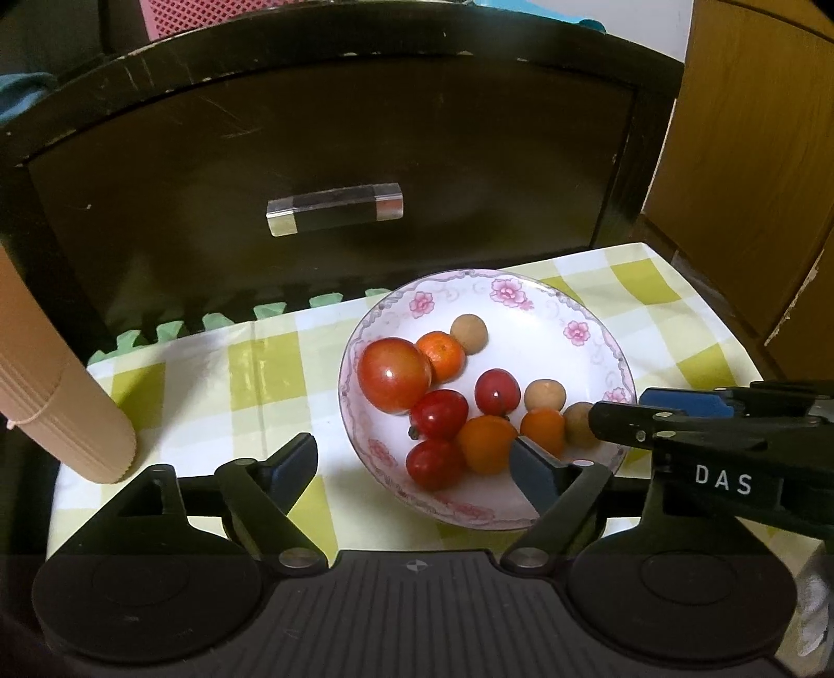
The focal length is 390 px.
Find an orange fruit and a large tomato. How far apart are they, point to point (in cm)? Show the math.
Orange fruit: pixel (486, 444), depth ≈ 19.4 cm
Large tomato: pixel (395, 374), depth ≈ 20.5 cm
Offset across the image ≈ 5.9 cm
Depth offset = 20.5 − 19.4 = 1.1 cm
Straight-line distance = √(offset across the image² + depth offset²) = √(5.9² + 1.1²) = 6.0 cm
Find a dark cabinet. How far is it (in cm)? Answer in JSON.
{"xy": [334, 157], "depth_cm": 21.8}
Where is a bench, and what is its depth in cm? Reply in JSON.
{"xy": [219, 376], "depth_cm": 25.0}
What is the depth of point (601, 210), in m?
0.294
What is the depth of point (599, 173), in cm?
26.4
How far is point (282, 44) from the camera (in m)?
0.153
